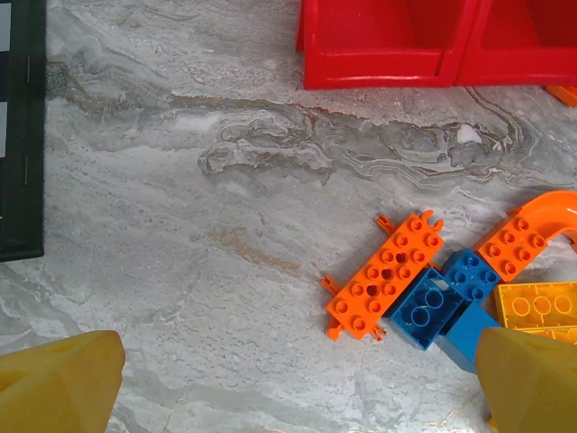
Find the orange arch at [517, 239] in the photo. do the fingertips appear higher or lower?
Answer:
lower
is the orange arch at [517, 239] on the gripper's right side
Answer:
yes
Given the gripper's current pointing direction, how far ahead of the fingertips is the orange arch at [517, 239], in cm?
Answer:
16.1cm
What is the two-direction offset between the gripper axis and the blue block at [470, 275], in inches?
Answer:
right 4.8in, then down 2.9in
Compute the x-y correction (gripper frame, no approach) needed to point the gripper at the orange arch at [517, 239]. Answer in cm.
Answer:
right 16.4cm, then down 5.5cm
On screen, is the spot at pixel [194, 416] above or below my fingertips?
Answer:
below
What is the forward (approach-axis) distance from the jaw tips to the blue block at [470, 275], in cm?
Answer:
14.0cm
